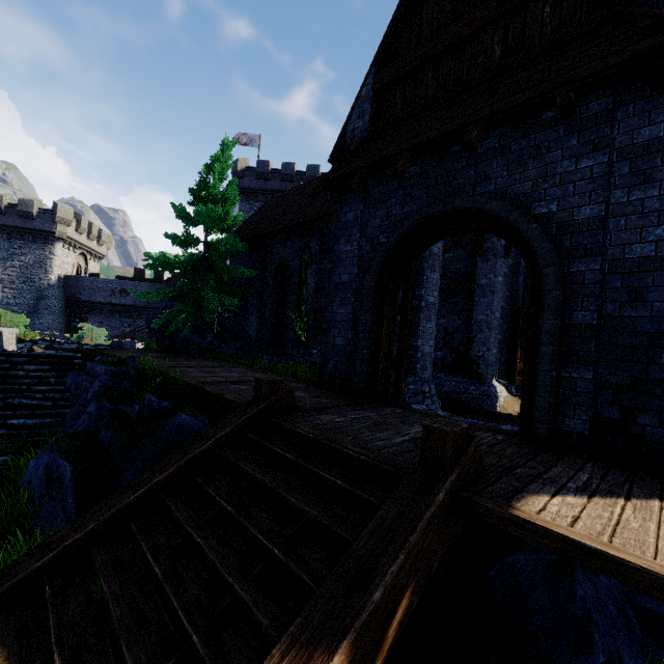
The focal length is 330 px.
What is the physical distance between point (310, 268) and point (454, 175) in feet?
25.8

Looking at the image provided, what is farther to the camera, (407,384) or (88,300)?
(88,300)

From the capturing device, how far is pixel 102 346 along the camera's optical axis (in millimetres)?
15984

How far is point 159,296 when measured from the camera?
12.9m

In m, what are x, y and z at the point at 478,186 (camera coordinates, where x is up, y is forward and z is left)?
(2.52, 5.74, -2.54)

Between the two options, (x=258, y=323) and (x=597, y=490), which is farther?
(x=258, y=323)

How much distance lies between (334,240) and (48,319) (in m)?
37.4

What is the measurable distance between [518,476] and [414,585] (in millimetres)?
1687

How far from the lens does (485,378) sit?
1334cm

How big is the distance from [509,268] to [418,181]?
10667mm

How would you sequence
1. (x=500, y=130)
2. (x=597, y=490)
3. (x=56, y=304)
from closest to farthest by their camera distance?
1. (x=597, y=490)
2. (x=500, y=130)
3. (x=56, y=304)

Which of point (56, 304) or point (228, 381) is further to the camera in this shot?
point (56, 304)

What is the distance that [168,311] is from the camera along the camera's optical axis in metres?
13.8

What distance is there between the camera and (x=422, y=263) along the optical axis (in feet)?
32.1

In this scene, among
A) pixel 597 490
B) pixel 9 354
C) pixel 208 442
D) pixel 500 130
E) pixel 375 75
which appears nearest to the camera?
pixel 597 490

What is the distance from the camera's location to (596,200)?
4.54m

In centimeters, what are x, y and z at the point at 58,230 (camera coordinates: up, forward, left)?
(1005, 3297, 2715)

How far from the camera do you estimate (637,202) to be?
4.20m

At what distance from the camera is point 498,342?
1463 centimetres

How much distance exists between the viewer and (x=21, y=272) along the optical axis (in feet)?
107

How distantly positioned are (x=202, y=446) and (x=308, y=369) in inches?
291

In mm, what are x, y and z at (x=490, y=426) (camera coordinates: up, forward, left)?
(-1584, 5539, -2640)

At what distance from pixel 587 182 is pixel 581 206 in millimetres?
344
